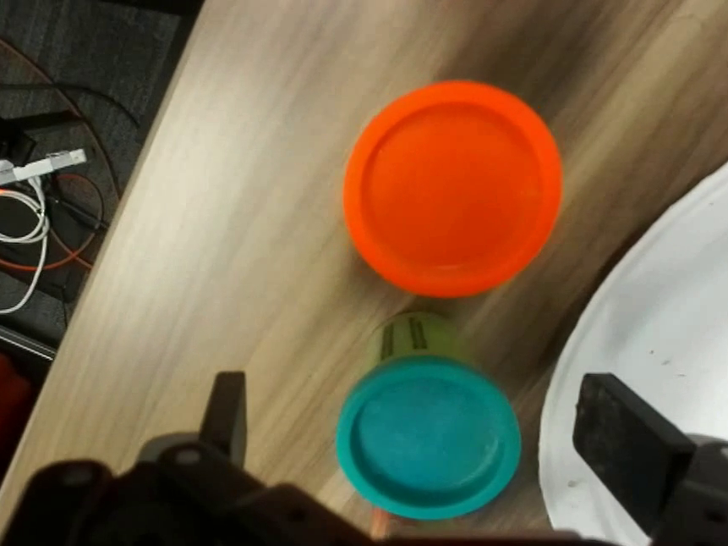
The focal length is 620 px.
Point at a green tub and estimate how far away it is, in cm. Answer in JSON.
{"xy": [429, 436], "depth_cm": 17.7}
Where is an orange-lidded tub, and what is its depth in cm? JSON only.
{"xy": [453, 191], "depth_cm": 14.9}
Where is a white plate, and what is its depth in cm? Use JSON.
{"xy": [725, 339], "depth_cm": 20.4}
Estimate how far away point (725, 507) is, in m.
0.093
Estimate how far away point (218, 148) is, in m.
0.205
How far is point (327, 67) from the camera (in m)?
0.191
